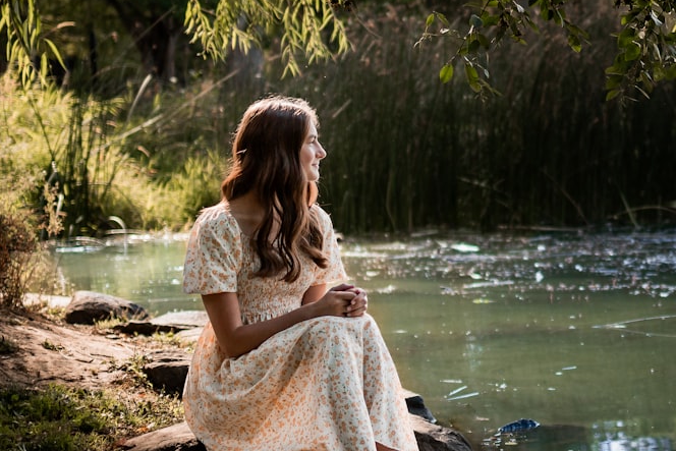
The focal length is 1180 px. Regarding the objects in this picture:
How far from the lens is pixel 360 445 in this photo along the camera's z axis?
2785 millimetres

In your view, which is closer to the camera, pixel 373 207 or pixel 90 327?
pixel 90 327

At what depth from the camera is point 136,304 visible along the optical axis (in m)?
5.49

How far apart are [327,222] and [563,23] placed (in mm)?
925

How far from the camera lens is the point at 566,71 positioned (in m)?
8.82

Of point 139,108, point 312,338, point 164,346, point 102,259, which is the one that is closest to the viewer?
point 312,338

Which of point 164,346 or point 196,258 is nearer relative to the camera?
point 196,258

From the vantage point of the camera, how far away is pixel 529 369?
4.81 metres

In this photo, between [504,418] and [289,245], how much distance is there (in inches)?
54.0

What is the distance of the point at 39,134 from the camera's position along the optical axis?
398 inches

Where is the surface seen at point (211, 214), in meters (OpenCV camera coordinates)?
(-0.33, -0.03, 3.07)

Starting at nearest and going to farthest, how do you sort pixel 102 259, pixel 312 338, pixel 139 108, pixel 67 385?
pixel 312 338, pixel 67 385, pixel 102 259, pixel 139 108

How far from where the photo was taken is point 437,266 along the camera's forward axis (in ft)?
25.1

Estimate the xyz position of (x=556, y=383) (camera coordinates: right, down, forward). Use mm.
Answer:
(852, 615, 4563)

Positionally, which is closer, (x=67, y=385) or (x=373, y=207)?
(x=67, y=385)

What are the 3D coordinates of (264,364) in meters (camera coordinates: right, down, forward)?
(-0.18, 0.34, 2.91)

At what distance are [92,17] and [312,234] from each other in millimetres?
20345

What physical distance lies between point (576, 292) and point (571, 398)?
7.55 feet

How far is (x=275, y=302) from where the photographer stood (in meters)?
3.12

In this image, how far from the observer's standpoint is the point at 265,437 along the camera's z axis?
2.90m

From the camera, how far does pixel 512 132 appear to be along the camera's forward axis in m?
8.92

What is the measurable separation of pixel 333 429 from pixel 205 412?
39 cm

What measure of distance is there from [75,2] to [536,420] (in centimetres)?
1987
